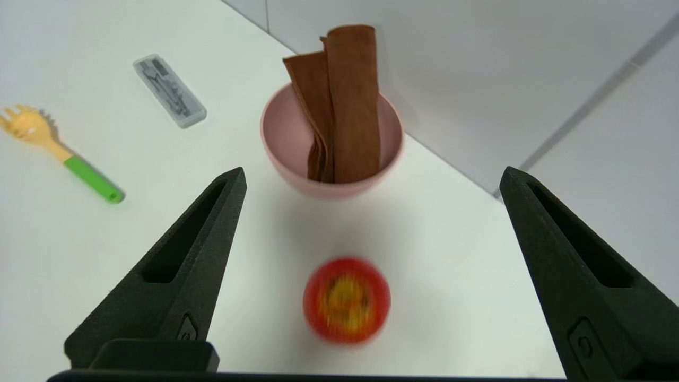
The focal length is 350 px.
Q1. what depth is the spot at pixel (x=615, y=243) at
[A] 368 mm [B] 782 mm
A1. A

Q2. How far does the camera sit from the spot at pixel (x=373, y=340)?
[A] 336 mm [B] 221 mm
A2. A

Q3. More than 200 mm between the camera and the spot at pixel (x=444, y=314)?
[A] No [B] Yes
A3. B

